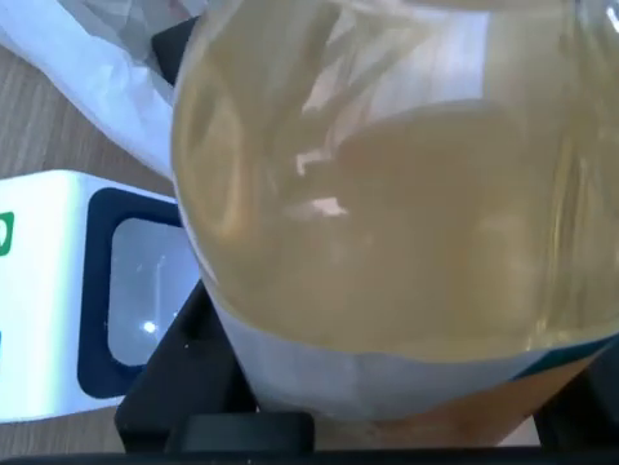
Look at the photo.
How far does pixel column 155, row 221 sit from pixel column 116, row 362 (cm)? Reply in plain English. It comes to 7 centimeters.
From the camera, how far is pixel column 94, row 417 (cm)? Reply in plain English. It's 21 centimeters away.
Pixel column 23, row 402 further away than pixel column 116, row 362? no
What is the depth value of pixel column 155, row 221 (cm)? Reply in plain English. I'd estimate 23 centimeters.
